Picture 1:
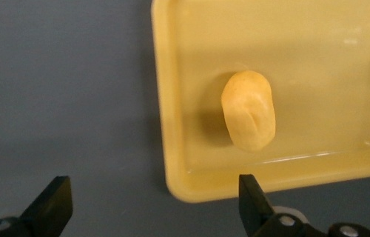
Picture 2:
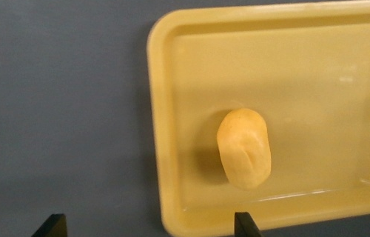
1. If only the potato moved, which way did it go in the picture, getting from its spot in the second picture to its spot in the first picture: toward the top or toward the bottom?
Toward the top.
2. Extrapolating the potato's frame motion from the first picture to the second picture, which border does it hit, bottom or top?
Bottom.
